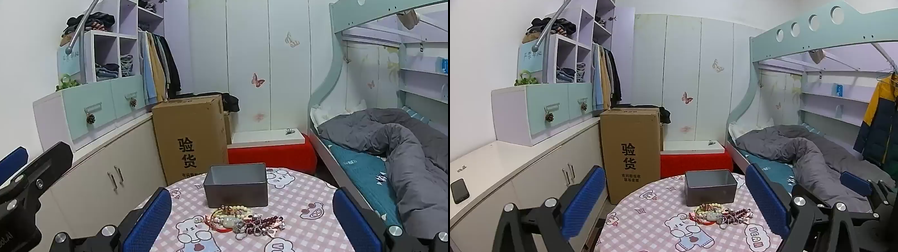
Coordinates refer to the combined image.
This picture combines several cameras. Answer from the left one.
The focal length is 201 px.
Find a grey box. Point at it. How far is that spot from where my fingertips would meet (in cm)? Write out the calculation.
Where the fingertips would meet: at (253, 188), depth ~ 12.9 cm
Grey box: at (236, 184), depth ~ 42.6 cm
Forward = object depth - fingertip depth = 42.6 - 12.9 = 29.7 cm
Right of the fingertips ~ -3.5 cm
Down from the fingertips ~ 7.6 cm
Distance = sqrt(forward**2 + right**2 + down**2) = sqrt(29.7**2 + (-3.5)**2 + 7.6**2) = 30.9 cm
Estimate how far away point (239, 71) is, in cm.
182.0
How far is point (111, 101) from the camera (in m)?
0.936
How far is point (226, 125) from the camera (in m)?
1.626
